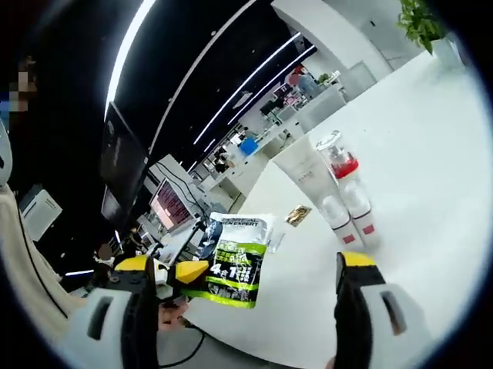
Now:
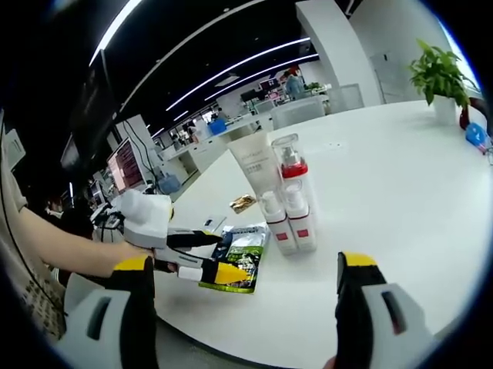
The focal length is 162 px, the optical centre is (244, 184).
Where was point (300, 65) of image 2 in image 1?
[302, 63]
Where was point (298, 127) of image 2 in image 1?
[326, 123]
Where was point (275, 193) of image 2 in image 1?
[334, 196]
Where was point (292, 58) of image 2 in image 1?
[293, 58]
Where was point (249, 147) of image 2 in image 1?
[295, 156]
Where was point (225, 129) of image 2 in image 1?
[257, 146]
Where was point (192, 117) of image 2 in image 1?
[221, 143]
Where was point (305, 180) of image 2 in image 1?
[358, 174]
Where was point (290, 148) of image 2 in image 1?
[336, 146]
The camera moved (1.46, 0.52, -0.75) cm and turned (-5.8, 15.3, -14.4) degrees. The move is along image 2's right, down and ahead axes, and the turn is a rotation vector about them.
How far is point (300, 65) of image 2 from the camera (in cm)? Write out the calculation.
Same point in image 1: (302, 63)
Lens distortion: too large to triangulate
Estimated depth ≈ 431.2 cm
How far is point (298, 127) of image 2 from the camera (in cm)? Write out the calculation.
Same point in image 1: (326, 123)
Lens distortion: too large to triangulate
Estimated depth ≈ 93.3 cm
